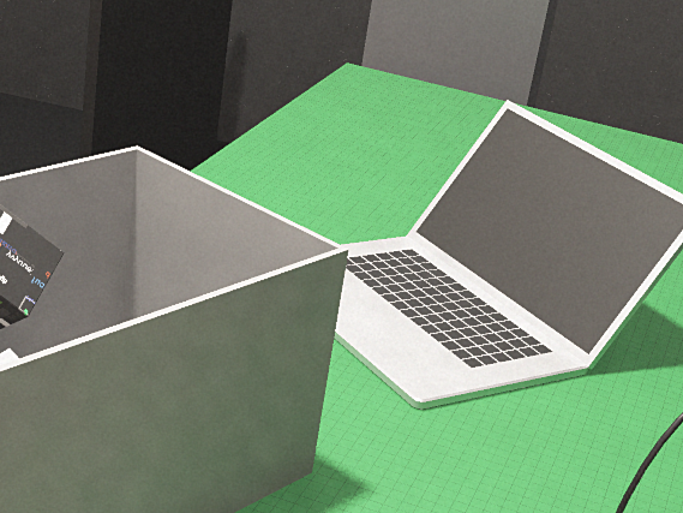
Depth to the surface at 307,441, please. Give it in cm. Tell me briefly.

119 centimeters, roughly.

How far into the scene is the surface at 142,172, counting from the camera, in cm? Tell me briefly.

The surface at 142,172 sits about 127 centimeters away.

Roughly how far is the surface at 321,405 from the laptop at 513,267 in the actual scene, in cm? Tell me briefly.

About 46 centimeters.

Depth reading at the laptop at 513,267, in cm? Tell me briefly.

158 centimeters from the camera.

